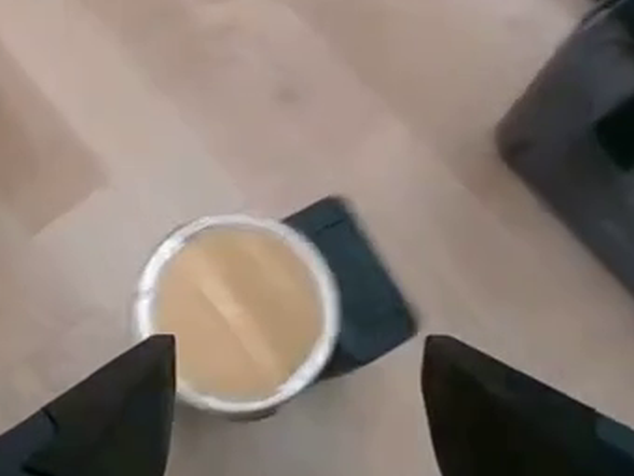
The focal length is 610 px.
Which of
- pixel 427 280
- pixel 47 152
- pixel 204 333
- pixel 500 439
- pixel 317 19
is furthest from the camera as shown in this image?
pixel 317 19

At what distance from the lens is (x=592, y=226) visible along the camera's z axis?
0.322m

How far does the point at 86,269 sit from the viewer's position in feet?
0.884

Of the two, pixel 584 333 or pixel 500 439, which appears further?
pixel 584 333

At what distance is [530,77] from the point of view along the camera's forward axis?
0.364 metres

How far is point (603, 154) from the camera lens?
28.9 centimetres

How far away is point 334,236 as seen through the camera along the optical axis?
0.216 m

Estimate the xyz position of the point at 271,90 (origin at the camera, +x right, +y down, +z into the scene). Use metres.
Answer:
(-0.025, -0.078, 0.322)

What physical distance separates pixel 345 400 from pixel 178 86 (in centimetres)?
17.8

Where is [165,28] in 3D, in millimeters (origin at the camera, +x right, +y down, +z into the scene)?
(-82, -112, 319)

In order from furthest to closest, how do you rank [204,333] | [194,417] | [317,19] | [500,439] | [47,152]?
[317,19] > [47,152] > [194,417] > [204,333] > [500,439]

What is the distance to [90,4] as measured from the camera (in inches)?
12.32

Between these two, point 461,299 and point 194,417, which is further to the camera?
point 461,299

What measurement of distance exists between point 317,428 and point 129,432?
0.210 m

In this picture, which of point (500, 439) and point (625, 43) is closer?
point (500, 439)

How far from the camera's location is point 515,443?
0.079 metres

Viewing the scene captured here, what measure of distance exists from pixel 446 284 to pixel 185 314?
0.578ft

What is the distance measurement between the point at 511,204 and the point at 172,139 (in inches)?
7.13

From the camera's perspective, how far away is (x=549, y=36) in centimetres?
37.7

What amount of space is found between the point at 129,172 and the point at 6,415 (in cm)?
12.5

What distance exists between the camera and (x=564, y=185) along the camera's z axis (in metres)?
0.319

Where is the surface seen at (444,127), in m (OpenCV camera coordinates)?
(0.068, -0.059, 0.340)

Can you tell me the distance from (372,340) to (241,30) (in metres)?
0.200
